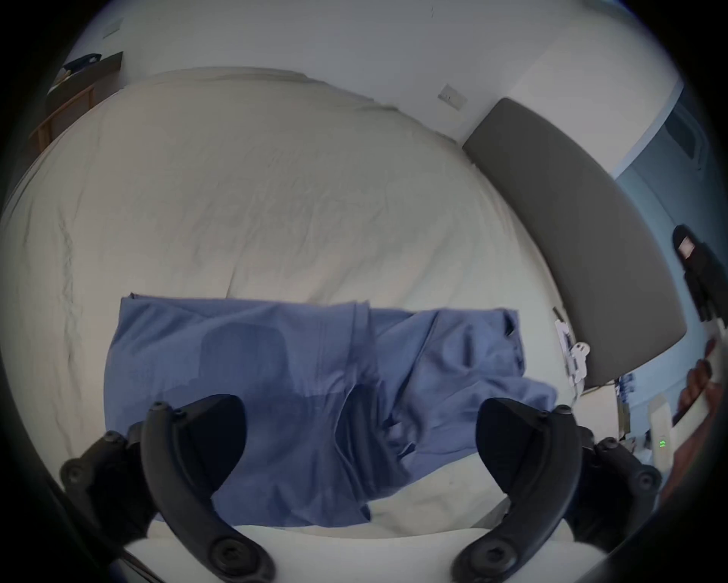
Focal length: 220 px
What's the distance to the point at (424, 449) from the camera position, in mm? 148 mm
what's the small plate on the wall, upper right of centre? a wall outlet or switch plate
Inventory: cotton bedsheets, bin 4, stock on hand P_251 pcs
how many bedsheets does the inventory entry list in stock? P_251 pcs
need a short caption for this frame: Blue garment laid on a bed
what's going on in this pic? Two black gripper fingers are over a blue garment on a pale bedsheet, with a grey headboard and part of someone's hand on the right.
Depth check: which is nearer the camera, the point at (321, 150) or the shirt seen at (276, 354)? The shirt seen at (276, 354)
